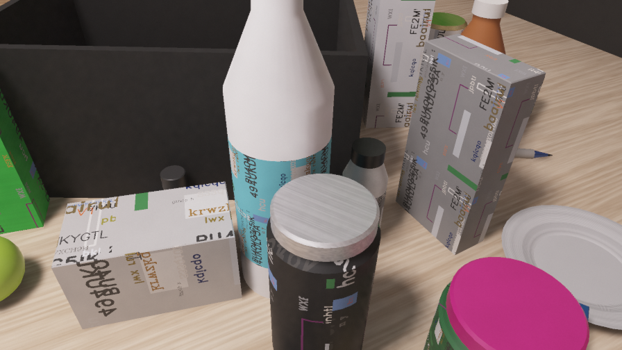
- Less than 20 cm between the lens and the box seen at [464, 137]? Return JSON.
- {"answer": false}
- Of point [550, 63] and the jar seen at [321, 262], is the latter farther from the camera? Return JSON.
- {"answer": false}
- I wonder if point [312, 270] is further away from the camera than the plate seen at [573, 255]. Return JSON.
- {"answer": false}
